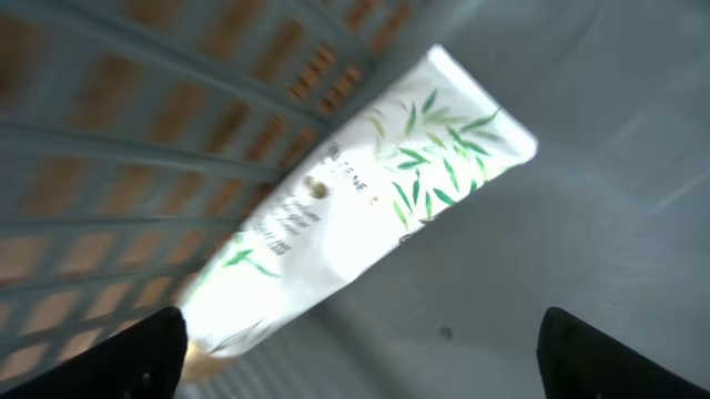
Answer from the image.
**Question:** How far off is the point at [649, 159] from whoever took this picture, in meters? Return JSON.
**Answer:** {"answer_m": 0.147}

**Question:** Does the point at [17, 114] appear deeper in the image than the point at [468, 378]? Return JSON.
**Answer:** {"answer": false}

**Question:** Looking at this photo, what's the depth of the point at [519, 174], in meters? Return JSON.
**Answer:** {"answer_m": 0.166}

